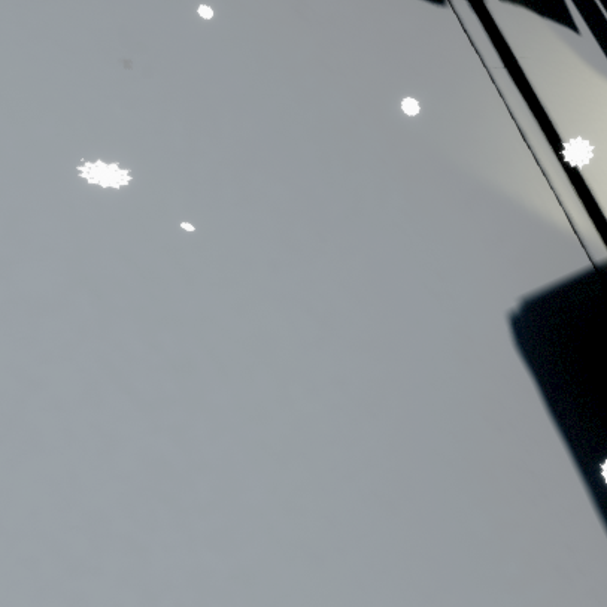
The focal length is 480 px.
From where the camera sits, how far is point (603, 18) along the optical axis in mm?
8010

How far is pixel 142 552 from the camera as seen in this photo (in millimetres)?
2896

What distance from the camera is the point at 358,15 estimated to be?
5.25 metres

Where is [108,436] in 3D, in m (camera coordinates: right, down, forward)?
(-1.08, 0.73, 2.99)

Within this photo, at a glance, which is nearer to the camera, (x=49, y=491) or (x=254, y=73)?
(x=49, y=491)

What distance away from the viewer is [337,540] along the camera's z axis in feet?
10.9

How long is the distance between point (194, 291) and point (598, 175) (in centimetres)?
552

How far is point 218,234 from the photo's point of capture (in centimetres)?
366

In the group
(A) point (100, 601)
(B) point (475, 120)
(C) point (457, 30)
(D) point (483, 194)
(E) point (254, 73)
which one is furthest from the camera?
(C) point (457, 30)

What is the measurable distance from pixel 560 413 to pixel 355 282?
2.47m

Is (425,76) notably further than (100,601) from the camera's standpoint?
Yes

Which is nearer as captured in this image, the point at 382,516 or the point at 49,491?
the point at 49,491

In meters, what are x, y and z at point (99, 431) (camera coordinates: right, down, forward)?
(-1.13, 0.70, 2.98)

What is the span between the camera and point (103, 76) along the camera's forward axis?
3687 millimetres

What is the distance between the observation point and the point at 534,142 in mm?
5808

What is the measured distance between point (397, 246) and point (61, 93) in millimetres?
2871

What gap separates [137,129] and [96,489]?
244cm

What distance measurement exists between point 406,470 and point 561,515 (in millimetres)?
1655

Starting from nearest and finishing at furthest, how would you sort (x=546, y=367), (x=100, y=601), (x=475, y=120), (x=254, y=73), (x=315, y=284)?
(x=100, y=601) < (x=315, y=284) < (x=254, y=73) < (x=546, y=367) < (x=475, y=120)

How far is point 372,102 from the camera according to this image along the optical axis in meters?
4.84

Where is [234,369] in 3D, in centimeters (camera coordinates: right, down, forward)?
(-44, 43, 339)

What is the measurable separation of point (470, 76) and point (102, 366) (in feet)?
18.0

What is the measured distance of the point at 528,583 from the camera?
12.4 feet
